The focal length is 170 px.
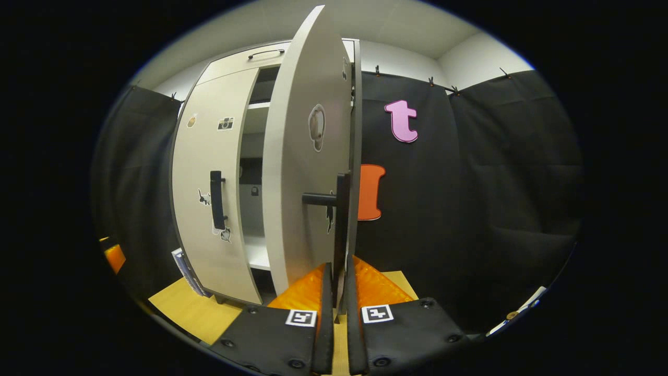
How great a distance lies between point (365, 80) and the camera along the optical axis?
0.33 m

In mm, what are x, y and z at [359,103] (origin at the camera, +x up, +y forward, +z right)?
(103, 147, 25)

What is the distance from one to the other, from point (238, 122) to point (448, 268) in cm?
58.9

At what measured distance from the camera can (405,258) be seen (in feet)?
1.26

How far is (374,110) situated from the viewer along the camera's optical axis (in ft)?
1.11

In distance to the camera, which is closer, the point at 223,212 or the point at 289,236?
the point at 289,236

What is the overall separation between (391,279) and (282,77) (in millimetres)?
464

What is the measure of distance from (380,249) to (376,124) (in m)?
0.34

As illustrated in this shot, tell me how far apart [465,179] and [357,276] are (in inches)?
15.72

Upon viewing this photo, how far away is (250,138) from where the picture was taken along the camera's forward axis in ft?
0.89

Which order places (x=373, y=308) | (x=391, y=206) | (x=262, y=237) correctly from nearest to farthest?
1. (x=373, y=308)
2. (x=262, y=237)
3. (x=391, y=206)

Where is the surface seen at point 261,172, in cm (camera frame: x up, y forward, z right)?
(4.1, 28.8, -13.7)

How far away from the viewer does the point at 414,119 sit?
34.4 centimetres

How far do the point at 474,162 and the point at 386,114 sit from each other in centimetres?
25.5

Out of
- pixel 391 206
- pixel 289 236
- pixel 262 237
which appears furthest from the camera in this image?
pixel 391 206

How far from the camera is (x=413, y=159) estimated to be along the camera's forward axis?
35.7 centimetres

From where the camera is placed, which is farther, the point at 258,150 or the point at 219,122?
the point at 258,150

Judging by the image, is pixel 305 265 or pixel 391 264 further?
pixel 391 264

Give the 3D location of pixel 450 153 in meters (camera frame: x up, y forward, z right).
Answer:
(0.110, 0.341, 0.293)

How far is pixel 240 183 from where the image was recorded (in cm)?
28.5

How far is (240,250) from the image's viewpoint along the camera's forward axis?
6.32 inches

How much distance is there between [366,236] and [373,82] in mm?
439

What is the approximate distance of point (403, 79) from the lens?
0.33 meters
